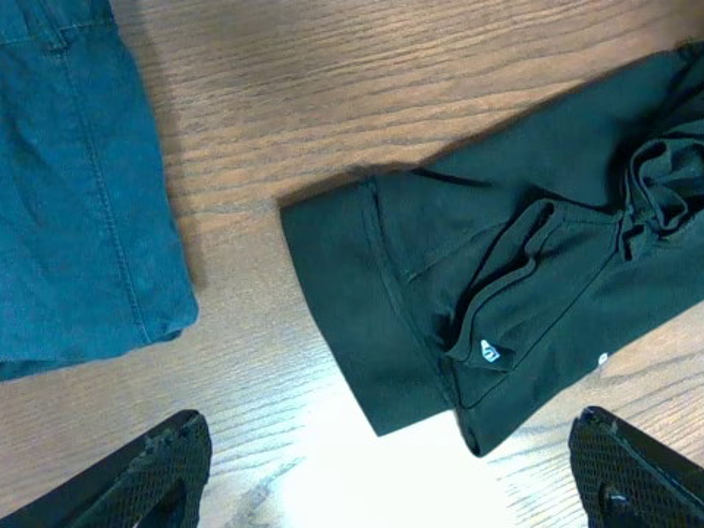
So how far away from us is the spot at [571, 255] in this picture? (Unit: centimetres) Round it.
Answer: approx. 36cm
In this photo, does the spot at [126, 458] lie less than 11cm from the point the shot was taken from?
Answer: yes
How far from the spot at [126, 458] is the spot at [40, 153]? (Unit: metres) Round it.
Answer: approx. 0.27m
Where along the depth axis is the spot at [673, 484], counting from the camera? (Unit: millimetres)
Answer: approx. 60mm
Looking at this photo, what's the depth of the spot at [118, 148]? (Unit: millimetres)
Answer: approx. 299mm
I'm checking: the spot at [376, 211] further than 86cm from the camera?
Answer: no
